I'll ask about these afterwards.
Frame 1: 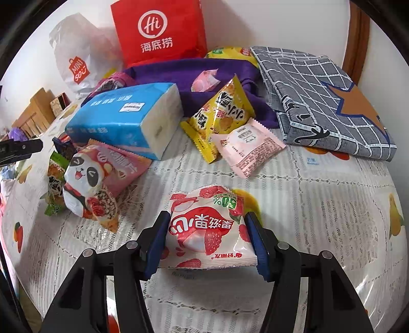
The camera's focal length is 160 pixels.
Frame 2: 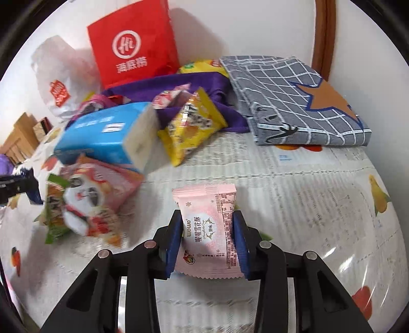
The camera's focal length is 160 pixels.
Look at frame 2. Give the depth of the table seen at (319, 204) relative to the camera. ~5.2 inches
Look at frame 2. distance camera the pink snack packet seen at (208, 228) ~3.9 inches
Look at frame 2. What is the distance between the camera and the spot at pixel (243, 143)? ~7.7 inches
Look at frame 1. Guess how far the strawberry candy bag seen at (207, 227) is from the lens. ~3.5 inches
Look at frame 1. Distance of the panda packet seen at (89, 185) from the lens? ~3.7 inches
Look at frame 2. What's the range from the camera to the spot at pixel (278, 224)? ~5.0 inches
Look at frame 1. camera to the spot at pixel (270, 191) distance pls ~5.3 inches
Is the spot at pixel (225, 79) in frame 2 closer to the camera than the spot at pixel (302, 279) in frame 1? nope
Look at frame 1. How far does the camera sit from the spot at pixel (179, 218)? ~3.8 inches
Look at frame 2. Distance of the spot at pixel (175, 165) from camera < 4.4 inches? nope
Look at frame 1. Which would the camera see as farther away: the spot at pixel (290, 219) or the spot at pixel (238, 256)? the spot at pixel (290, 219)
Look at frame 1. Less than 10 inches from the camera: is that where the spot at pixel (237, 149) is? yep
